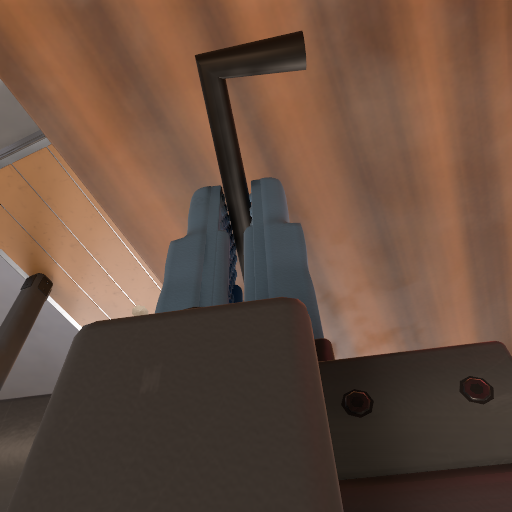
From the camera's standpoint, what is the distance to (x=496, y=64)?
18.2 cm

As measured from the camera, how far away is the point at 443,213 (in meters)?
0.23

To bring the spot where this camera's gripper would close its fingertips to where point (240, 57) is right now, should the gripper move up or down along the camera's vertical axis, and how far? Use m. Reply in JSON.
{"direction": "up", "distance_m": 0.038}

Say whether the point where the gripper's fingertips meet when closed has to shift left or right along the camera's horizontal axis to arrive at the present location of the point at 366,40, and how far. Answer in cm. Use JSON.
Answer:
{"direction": "right", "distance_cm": 4.9}

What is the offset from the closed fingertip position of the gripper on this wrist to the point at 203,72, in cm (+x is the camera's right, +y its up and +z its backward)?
(-0.9, 3.5, 4.0)

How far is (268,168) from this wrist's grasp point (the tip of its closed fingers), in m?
0.06

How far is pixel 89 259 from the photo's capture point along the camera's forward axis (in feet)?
3.46

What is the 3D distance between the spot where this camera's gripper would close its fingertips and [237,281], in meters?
0.10

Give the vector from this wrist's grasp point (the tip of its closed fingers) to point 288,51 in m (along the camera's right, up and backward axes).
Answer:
(0.013, 0.039, 0.043)

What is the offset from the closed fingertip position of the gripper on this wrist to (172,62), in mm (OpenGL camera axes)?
(-29, 64, -20)

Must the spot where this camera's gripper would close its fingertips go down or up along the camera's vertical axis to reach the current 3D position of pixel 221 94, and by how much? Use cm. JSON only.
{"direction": "up", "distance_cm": 3.0}

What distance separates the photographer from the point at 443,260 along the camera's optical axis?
0.25 metres

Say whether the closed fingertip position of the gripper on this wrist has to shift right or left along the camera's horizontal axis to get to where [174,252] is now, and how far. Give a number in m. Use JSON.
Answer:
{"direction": "left", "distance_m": 0.018}

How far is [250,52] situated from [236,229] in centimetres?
5.7

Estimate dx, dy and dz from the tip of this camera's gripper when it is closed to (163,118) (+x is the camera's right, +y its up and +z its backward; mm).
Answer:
(-36, 46, -34)

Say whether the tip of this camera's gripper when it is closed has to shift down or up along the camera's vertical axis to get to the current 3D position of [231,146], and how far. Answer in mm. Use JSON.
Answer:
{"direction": "up", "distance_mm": 18}

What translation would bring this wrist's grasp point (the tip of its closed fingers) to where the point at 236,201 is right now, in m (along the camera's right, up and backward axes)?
(-0.002, 0.003, 0.015)

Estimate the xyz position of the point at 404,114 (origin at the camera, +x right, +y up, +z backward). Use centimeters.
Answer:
(6.6, 6.3, -19.4)
